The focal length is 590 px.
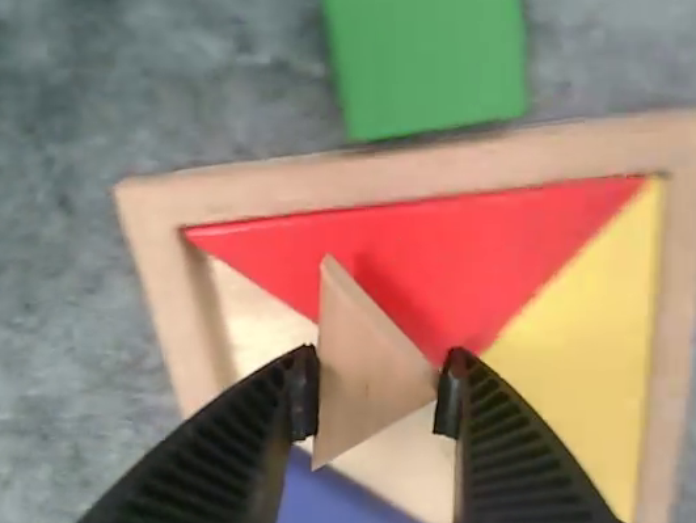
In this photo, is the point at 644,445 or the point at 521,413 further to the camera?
the point at 644,445

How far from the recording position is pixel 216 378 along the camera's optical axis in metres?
0.14

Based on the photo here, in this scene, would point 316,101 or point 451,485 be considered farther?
point 451,485

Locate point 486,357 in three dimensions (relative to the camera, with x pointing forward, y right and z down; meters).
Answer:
(0.138, 0.033, 0.023)

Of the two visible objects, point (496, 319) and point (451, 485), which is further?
point (451, 485)

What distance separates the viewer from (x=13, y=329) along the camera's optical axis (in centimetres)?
14.3

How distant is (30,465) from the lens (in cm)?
15.9

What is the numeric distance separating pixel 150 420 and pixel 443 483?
80 millimetres

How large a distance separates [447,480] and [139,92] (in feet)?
0.40

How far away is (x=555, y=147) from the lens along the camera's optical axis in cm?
11.8

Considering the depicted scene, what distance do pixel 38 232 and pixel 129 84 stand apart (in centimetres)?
4.0

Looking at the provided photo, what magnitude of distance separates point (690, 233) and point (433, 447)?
0.08 meters

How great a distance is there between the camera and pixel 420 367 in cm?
11.6

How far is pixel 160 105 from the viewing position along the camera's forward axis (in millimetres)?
124

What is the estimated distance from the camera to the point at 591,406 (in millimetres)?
145

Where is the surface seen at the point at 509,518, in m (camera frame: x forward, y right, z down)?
(0.082, 0.023, 0.036)

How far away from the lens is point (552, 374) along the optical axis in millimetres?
141

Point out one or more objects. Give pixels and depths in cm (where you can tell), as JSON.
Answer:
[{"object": "tan triangle", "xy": [361, 365]}, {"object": "tray", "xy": [151, 241], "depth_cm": 12.5}]
